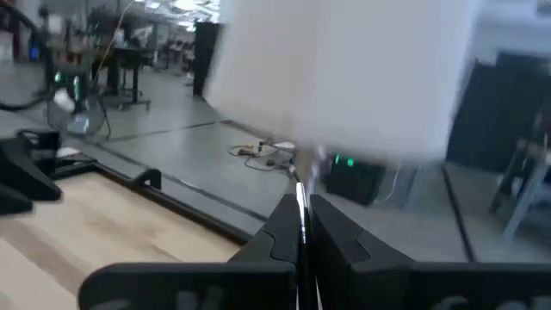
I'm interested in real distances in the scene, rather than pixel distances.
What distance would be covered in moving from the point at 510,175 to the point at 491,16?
2024mm

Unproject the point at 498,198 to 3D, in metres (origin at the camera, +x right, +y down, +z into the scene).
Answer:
(2.579, 0.497, 3.187)

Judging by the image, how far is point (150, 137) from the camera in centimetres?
356.2

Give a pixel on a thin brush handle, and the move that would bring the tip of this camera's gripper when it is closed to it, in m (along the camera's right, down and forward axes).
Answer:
(304,211), offset (-0.001, -0.001, -0.019)

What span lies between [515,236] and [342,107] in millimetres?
3528

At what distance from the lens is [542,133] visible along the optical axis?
9.376 feet

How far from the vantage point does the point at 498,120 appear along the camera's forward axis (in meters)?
3.72

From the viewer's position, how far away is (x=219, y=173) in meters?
2.90

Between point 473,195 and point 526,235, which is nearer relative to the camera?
point 526,235

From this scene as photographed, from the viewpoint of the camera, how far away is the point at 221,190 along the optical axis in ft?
8.43

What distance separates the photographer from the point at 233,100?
0.766ft

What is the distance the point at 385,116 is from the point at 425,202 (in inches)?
135.11

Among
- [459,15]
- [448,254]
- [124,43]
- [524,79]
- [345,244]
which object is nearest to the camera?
[345,244]

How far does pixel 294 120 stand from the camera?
0.628 ft

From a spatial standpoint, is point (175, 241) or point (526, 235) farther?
point (526, 235)

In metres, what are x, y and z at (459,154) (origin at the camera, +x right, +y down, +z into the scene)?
(2.672, -0.014, 4.027)

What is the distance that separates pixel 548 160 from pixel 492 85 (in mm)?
1603

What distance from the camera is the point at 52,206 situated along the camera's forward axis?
0.52 metres
